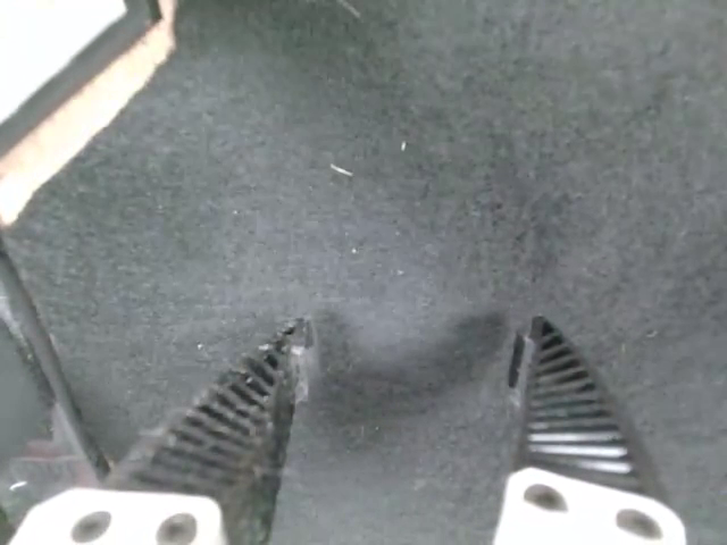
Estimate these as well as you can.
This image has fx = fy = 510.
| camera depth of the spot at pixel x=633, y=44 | 9.8 centimeters. |
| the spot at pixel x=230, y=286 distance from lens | 12.8 centimeters. |
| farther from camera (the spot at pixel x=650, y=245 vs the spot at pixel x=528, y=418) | The spot at pixel x=650, y=245. |
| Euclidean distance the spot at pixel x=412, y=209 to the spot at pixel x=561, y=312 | 4.8 centimeters. |
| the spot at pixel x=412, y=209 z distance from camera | 11.7 centimeters. |
